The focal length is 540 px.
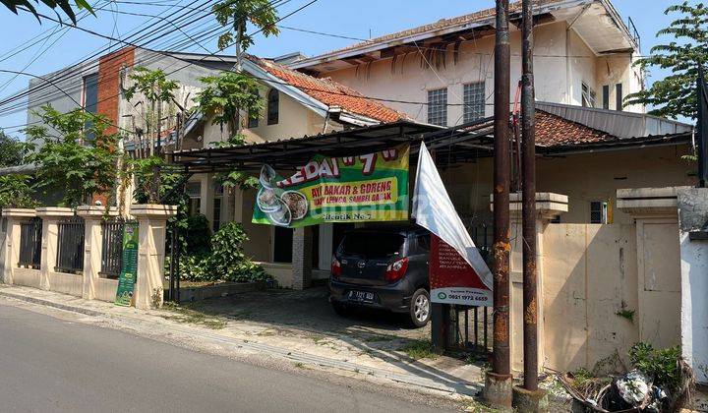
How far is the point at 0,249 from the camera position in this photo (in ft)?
59.6

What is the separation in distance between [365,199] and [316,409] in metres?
4.49

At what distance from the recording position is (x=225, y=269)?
15234 millimetres

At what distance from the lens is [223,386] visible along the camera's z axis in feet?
20.7

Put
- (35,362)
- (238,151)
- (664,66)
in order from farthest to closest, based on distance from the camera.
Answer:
(664,66)
(238,151)
(35,362)

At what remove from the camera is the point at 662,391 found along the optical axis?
527cm

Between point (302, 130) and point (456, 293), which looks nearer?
point (456, 293)

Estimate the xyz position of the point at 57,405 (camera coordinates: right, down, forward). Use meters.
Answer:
(-2.96, 1.98, 5.35)

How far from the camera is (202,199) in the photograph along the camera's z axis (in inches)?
727

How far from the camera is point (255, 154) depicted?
10.8 meters

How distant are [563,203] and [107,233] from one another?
1110 centimetres

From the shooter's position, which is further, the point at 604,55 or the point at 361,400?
the point at 604,55

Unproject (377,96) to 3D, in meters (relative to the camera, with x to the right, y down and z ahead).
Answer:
(0.81, -3.84, 18.80)

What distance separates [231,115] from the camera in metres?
15.2

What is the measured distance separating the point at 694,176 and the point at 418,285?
18.4ft

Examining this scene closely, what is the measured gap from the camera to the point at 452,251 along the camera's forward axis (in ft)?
25.1

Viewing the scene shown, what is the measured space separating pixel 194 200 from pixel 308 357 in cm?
1315

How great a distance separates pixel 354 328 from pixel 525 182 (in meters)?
4.95

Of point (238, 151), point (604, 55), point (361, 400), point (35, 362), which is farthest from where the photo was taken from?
point (604, 55)

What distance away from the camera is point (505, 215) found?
6.04 metres

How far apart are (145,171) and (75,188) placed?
293 cm

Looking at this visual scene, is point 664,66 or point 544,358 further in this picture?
point 664,66

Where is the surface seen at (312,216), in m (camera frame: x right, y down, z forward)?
(-0.80, 0.20, 10.33)
